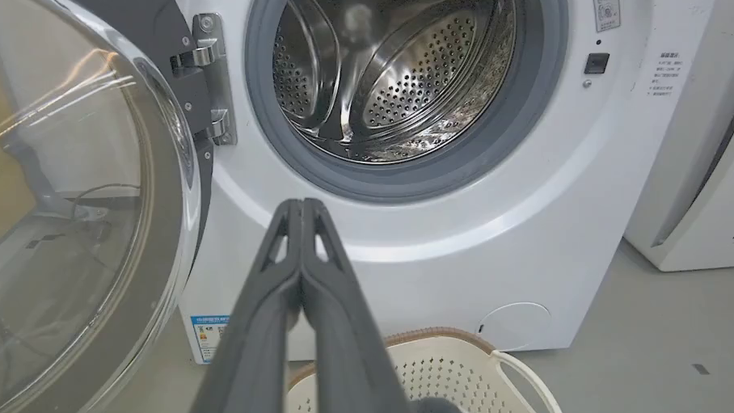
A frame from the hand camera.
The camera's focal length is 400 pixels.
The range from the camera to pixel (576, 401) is 64.3 cm.
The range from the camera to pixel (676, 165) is 81.3 cm.
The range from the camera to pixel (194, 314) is 54.7 cm.
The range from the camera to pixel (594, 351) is 72.3 cm.
